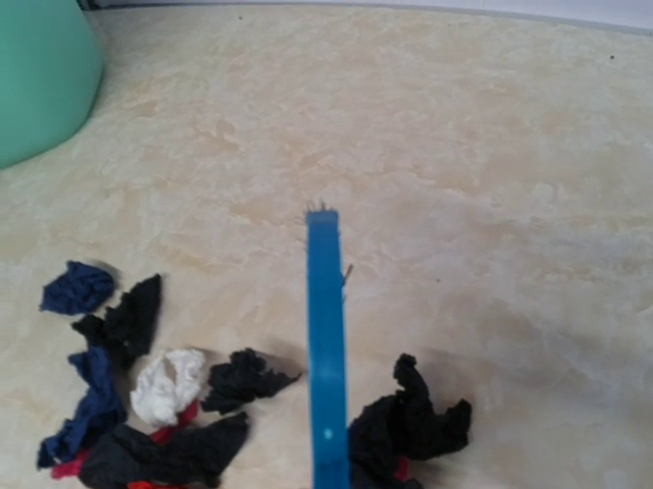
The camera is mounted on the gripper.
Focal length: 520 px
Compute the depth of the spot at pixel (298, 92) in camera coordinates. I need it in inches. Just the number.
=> 17.4
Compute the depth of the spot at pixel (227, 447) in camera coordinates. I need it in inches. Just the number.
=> 10.3
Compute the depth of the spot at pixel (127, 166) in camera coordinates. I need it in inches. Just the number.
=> 17.4
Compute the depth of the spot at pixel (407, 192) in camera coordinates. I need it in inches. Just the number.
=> 13.6
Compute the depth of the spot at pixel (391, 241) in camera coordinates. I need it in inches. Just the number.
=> 12.7
